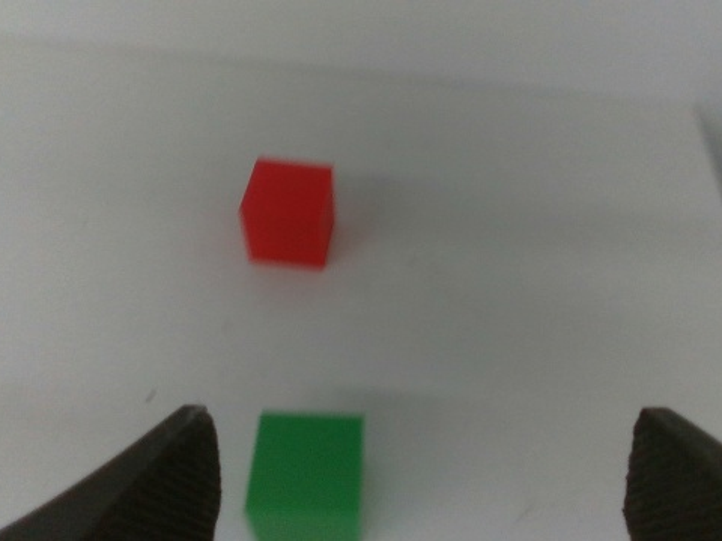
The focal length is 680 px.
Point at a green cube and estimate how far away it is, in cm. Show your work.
Location: (306, 474)
Edges: (251, 475), (363, 478)
Apparent span = sqrt((363 - 251)**2 + (478 - 475)**2) = 112 px
True span ~ 4.9 cm
Depth = focal length * true span / apparent span = 680 * 4.9 / 112 = 29.8 cm
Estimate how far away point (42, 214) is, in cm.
44.3
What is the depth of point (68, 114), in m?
0.498
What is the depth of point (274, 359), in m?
0.394
